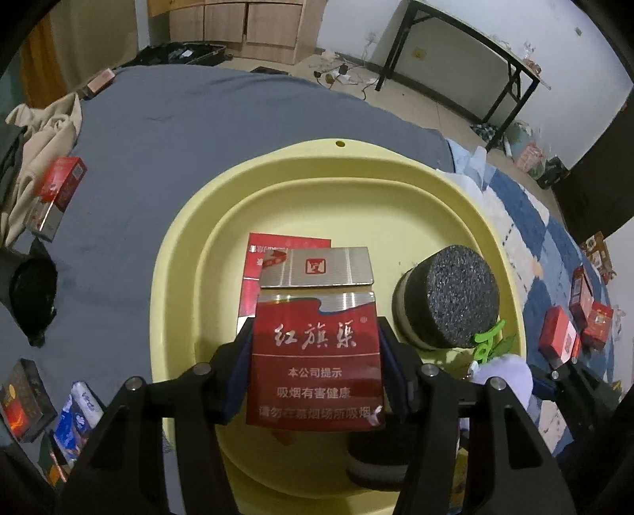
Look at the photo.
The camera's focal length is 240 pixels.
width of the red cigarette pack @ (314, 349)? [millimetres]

52

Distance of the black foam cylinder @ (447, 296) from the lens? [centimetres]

12.0

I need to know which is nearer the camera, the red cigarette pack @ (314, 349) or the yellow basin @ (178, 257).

red cigarette pack

